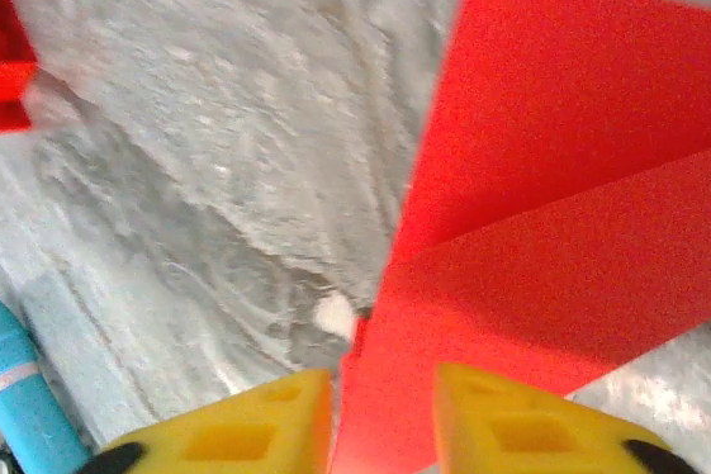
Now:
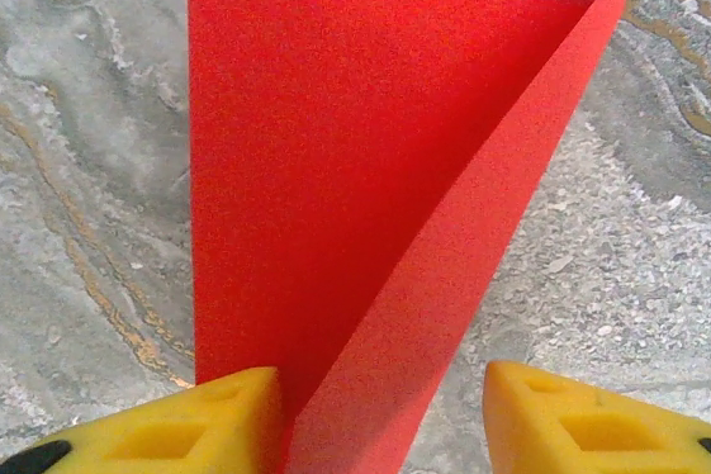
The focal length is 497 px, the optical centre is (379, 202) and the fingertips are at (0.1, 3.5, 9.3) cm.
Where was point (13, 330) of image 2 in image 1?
[329, 196]
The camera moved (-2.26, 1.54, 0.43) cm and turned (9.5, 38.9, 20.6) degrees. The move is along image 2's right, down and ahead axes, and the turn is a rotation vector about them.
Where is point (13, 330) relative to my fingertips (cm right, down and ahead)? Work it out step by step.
Match in image 1: (329, 196)
Lens distortion: small
With the camera's turn undone = (329, 196) rotated by (-9.5, -38.9, -20.6) degrees = (-87, 400)
Disparity in x = -87 − 13 = -100 px
Pixels from centre = -87 − 379 = -466 px
Depth = (focal length × move right − pixels from centre × move ahead) / disparity = (497 × (-2.26) − (-466) × 0.43) / (-100) = (-1123.22 − (-200.38)) / (-100) = -922.84 / (-100) = 9.2 cm
Right of the camera = (x − centre x) × depth / focal length = (13 − 379) × 9.2 / 497 = -6.8 cm
Down from the camera = (y − centre y) × depth / focal length = (330 − 202) × 9.2 / 497 = 2.4 cm
Offset = (right, down, depth) − fingertips = (-6.8, 2.4, 9.2) − (0.1, 3.5, 9.3) = (-6.9, -1.1, -0.1) cm
If I closed now, would that point be between the fingertips? no
